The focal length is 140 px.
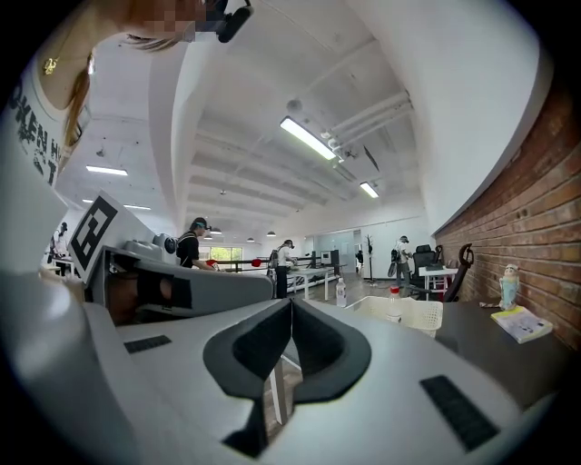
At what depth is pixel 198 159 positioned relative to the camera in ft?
9.82

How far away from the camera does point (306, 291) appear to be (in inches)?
105.46

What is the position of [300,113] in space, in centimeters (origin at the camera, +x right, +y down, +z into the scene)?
(13.4, -189.2, 178.0)

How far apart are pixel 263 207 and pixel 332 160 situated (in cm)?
436.2

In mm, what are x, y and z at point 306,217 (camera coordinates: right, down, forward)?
(718, -734, 7017)

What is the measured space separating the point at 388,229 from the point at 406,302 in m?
4.92

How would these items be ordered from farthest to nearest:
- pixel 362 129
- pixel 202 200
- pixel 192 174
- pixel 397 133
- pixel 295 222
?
1. pixel 295 222
2. pixel 202 200
3. pixel 192 174
4. pixel 397 133
5. pixel 362 129

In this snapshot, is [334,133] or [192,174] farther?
[192,174]

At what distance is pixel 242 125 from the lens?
2131mm

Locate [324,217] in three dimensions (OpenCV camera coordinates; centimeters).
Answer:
(152.8, -67.7, 640.8)

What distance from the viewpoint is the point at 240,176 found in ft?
12.63

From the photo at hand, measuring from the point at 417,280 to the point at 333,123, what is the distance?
3.38 meters

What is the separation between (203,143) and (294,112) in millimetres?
2424

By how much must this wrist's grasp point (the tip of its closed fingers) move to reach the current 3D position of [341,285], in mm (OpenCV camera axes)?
(354, 328, 792)

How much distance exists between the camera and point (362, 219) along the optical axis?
514.7cm

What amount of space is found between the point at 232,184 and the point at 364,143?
440.8cm

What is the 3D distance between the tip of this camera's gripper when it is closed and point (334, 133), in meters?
2.29

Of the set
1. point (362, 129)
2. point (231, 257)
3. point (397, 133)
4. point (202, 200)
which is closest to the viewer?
point (362, 129)

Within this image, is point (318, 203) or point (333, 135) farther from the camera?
point (318, 203)

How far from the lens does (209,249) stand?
549.4 cm

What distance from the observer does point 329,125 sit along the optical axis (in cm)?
200.8

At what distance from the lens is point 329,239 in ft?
20.27

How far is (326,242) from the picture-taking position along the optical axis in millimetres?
6269

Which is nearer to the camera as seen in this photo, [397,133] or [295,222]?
[397,133]

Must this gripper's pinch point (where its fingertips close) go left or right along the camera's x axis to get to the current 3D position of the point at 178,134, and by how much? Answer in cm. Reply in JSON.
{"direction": "left", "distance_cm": 143.2}

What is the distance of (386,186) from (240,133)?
15.011 feet

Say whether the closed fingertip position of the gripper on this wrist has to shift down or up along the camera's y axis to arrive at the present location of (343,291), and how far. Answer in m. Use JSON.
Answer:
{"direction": "down", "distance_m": 0.361}
